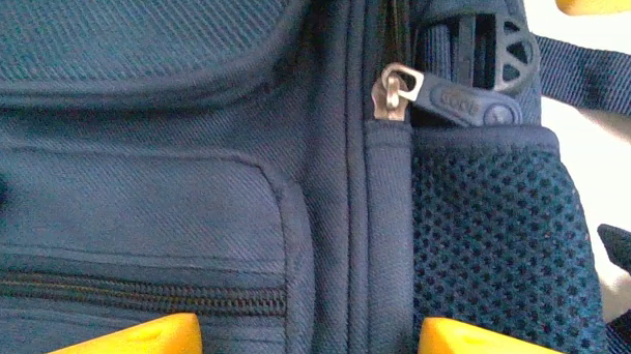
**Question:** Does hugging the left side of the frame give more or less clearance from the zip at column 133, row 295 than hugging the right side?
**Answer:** Less

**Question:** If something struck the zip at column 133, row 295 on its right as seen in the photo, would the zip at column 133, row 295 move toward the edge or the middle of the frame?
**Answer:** The edge

